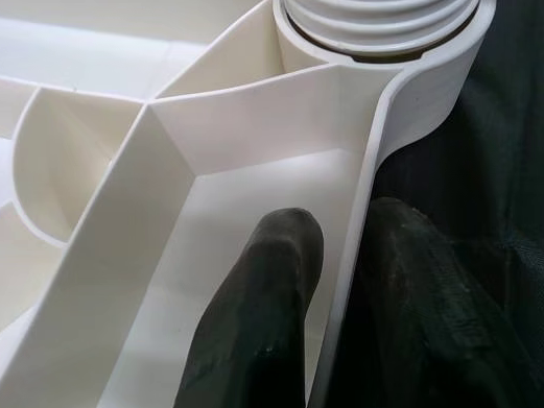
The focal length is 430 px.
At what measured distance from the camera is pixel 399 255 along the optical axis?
0.07 meters

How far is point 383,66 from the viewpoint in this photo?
10.3cm

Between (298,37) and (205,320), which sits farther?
(298,37)

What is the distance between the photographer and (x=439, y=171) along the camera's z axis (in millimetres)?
123

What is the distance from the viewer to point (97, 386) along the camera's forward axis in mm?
123

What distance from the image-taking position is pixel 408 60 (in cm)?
10.0

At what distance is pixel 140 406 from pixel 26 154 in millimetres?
81

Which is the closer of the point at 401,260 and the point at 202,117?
the point at 401,260

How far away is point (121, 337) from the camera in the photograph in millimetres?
130

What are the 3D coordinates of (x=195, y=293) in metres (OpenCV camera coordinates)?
(-0.023, 0.027, 0.131)

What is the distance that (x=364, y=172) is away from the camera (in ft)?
0.30

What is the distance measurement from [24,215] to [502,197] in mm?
133

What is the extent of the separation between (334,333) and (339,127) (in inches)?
2.95

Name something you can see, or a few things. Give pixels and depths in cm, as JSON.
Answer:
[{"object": "socket", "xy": [422, 75], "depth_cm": 10.0}]

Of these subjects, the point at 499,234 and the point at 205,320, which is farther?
the point at 499,234

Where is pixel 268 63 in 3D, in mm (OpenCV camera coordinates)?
(-1, -50, 150)

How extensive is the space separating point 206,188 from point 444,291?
0.345 feet

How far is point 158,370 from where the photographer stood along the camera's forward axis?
0.12 meters
